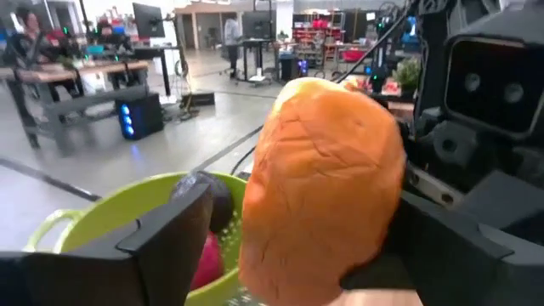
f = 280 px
Would the red fruit remain out ahead of the end effector after it moves 10cm forward? Answer yes or no.
no
Give the up/down error between the gripper's forward axis and the red fruit, measured in the wrist camera view. Use cm. Number only. Count down as positive.
9.5
which way to nudge the arm for the red fruit, left or right
left
